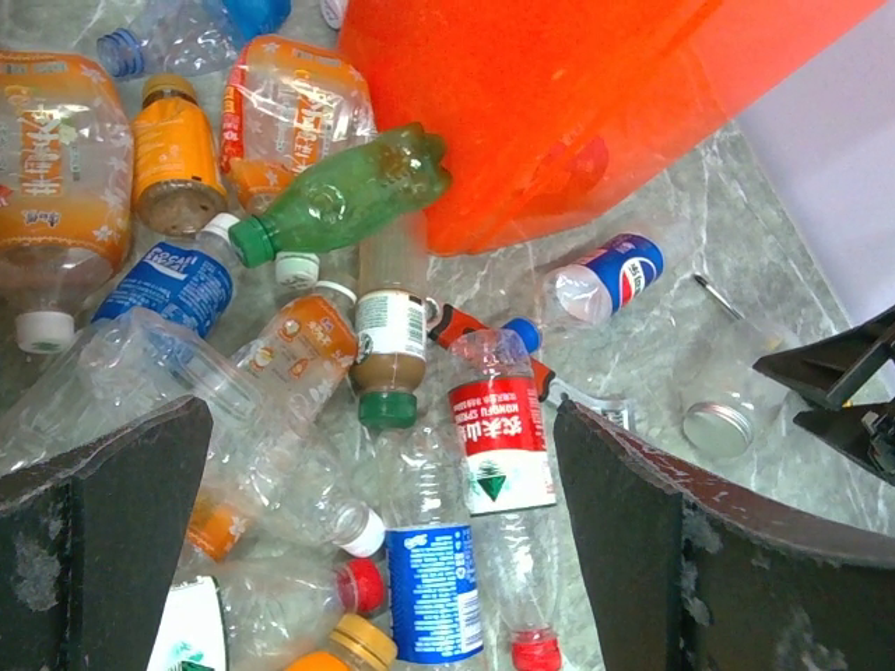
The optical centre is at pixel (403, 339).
Q1. I need the 3D location of the blue label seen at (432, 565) in the camera's coordinate frame (x forward, y left, z up). What is it in meters?
A1. [0.368, -0.018, -0.138]

